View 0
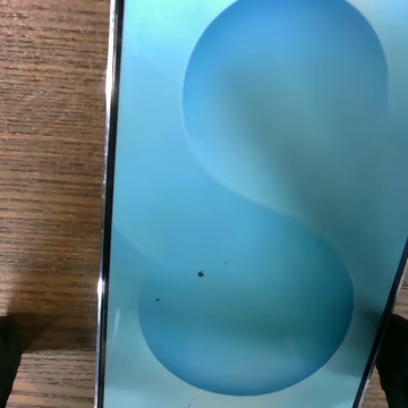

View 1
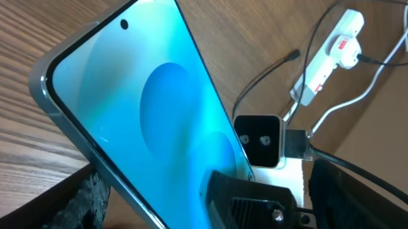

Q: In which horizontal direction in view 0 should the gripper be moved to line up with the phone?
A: right
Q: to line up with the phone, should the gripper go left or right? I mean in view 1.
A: left
